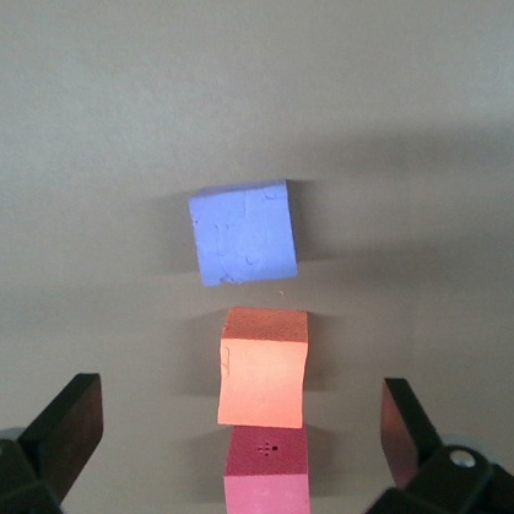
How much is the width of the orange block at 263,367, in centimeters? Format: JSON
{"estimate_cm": 5.7}
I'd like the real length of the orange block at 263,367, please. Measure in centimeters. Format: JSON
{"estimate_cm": 8.2}
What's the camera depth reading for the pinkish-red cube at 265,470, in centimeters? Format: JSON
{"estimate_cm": 33.8}
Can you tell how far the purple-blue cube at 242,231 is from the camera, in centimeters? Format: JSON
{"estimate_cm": 30.0}
